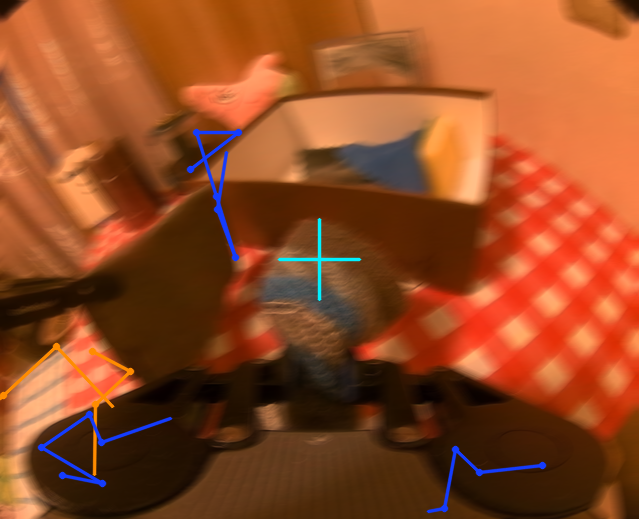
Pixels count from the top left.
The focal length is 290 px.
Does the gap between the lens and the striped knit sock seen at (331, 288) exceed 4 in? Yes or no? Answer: Yes
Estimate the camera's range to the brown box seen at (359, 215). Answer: About 9.8 in
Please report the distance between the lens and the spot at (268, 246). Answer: About 14.9 in
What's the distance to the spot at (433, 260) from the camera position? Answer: About 9.9 in
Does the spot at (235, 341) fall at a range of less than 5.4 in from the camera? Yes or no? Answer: No
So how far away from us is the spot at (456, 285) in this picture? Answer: About 10.3 in
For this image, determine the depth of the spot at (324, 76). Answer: About 20.2 in
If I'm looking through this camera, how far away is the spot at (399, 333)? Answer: About 10.6 in
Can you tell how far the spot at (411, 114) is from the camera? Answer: About 14.6 in
